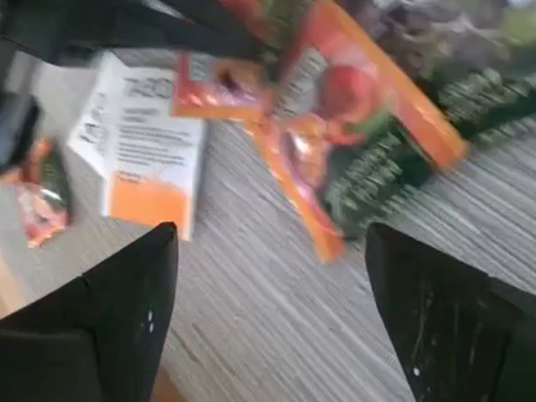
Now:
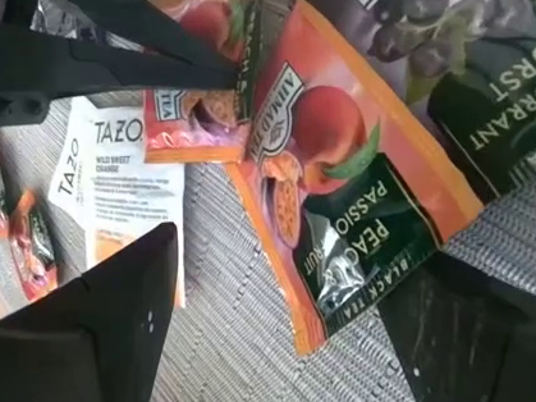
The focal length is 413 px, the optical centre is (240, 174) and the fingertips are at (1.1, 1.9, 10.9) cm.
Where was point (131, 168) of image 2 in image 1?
[156, 120]
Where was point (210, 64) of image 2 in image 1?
[241, 38]
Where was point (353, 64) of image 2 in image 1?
[370, 50]
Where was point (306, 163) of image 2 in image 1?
[330, 121]
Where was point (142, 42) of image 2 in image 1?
[183, 11]
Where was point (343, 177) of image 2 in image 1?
[362, 132]
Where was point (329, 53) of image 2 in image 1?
[349, 40]
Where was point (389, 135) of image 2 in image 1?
[399, 103]
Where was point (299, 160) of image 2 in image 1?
[324, 119]
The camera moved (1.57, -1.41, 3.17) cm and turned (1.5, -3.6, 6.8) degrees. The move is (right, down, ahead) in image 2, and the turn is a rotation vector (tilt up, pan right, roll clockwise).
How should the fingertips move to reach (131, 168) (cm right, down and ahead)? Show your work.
Same point in image 1: (156, 120)
Lens distortion: small
Without the rotation = (156, 120) rotated by (-1.5, 3.6, -6.8) degrees = (178, 140)
Parallax in x = 178 − 131 = 47 px
Pixels from centre = 178 − 240 = -62 px
Depth = (focal length × move right − pixels from centre × move ahead) ÷ parallax = (413 × 1.57 − (-62) × 3.17) ÷ 47 = (648.41 − (-196.54)) ÷ 47 = 844.95 ÷ 47 = 18.0 cm
Right of the camera = (x − centre x) × depth ÷ focal length = (131 − 240) × 18.0 ÷ 413 = -4.8 cm
Down from the camera = (y − centre y) × depth ÷ focal length = (168 − 174) × 18.0 ÷ 413 = -0.3 cm
From the fingertips = (right, down, depth) − fingertips = (-4.8, -0.3, 18.0) − (1.1, 1.9, 10.9) = (-5.9, -2.2, 7.1) cm
Between the fingers? no
